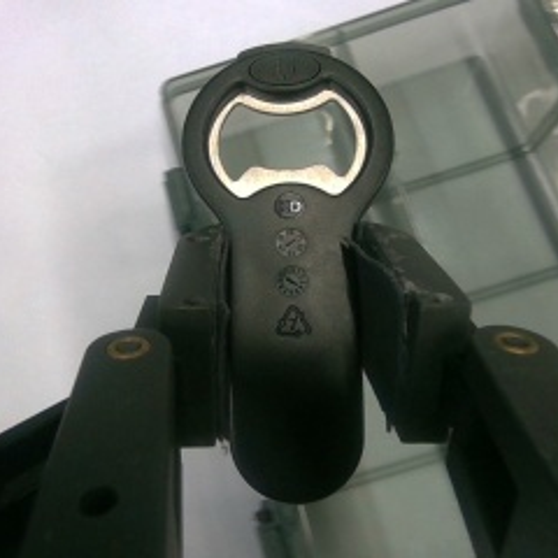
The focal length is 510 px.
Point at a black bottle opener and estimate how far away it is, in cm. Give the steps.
Pixel: (287, 210)
Edge pixels: (252, 483), (298, 44)
Apparent span = sqrt((298 - 252)**2 + (483 - 44)**2) = 441 px
Actual span ~ 8.4 cm
Distance = focal length * actual span / apparent span = 510 * 8.4 / 441 = 9.7 cm
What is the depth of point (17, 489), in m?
0.064
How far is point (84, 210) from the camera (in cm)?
21.4
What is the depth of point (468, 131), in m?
0.203
